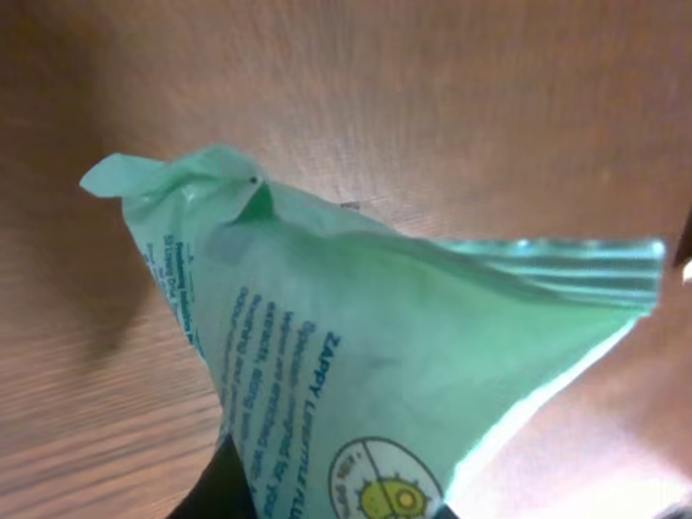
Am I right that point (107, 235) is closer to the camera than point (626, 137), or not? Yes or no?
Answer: Yes
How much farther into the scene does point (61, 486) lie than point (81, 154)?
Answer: 3.9 cm
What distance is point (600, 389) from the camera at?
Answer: 33.4 cm
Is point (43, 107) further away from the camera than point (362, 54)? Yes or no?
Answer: No
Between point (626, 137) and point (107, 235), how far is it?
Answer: 23.2 cm
